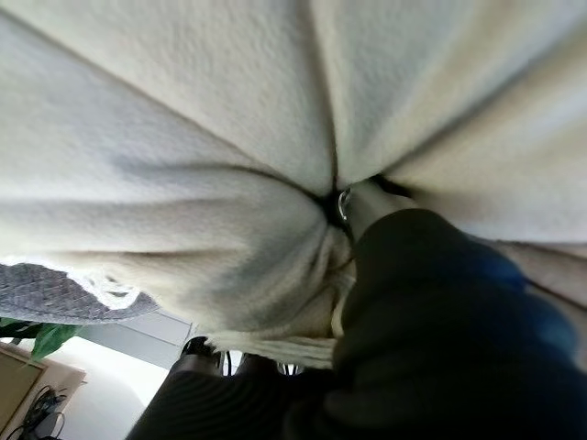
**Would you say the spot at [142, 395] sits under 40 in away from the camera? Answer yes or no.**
No.

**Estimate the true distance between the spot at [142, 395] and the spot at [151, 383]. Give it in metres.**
In the real scene, the spot at [142, 395] and the spot at [151, 383] are separated by 0.05 m, point to point.

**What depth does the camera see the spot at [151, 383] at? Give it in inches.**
The spot at [151, 383] is at a depth of 50 in.

